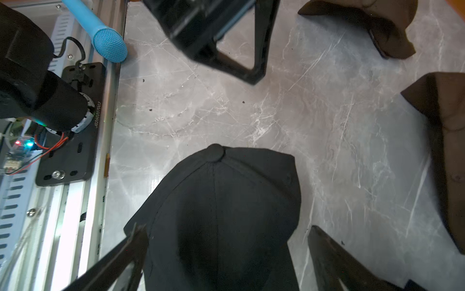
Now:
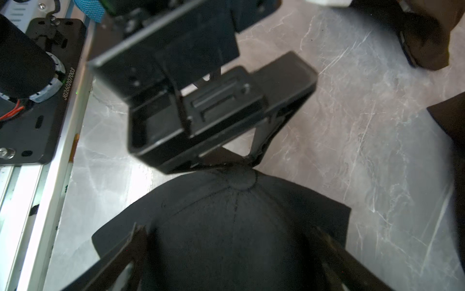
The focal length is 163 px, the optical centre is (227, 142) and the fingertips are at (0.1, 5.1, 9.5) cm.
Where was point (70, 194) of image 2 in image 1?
[109, 201]
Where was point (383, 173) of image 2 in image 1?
[365, 154]
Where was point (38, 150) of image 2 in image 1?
[81, 169]
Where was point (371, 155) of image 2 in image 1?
[353, 139]
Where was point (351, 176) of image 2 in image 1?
[337, 160]
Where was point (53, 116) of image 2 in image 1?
[89, 141]
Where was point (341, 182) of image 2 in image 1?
[329, 166]
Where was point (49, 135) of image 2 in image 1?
[88, 156]
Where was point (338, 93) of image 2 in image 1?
[319, 91]
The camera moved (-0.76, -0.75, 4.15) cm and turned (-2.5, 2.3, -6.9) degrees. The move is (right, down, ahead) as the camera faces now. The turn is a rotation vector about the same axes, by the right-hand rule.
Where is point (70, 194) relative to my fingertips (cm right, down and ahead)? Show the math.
In image 1: (109, 201)
Lens distortion: small
Without the rotation = (109, 201) rotated by (2.5, -2.3, 6.9) degrees = (94, 180)
Parallax in x = 94 - 70 = 24 px
Pixels from centre = 94 - 227 = -133 px
Depth = (focal length * move right - pixels from centre * move ahead) / parallax = (163 * (-0.76) - (-133) * 4.15) / 24 = (-123.88 - (-551.95)) / 24 = 428.07 / 24 = 17.8 cm
Right of the camera: about -17.1 cm
Down from the camera: about 5.4 cm
From the fingertips = (right, down, depth) - fingertips = (-17.1, 5.4, 17.8) - (0.1, 5.1, 9.5) = (-17.2, 0.3, 8.3) cm
If I closed now, would that point be between the fingertips? no
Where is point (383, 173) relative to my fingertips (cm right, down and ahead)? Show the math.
In image 1: (365, 154)
Lens distortion: small
Without the rotation = (365, 154) rotated by (2.5, -2.3, 6.9) degrees = (352, 162)
Parallax in x = 352 - 383 = -31 px
Pixels from centre = 352 - 227 = 125 px
Depth = (focal length * move right - pixels from centre * move ahead) / parallax = (163 * (-0.76) - 125 * 4.15) / (-31) = (-123.88 - 518.75) / (-31) = -642.63 / (-31) = 20.7 cm
Right of the camera: about 19.9 cm
Down from the camera: about 3.7 cm
From the fingertips = (right, down, depth) - fingertips = (19.9, 3.7, 20.7) - (0.1, 5.1, 9.5) = (19.8, -1.4, 11.2) cm
If I closed now, would that point be between the fingertips? no
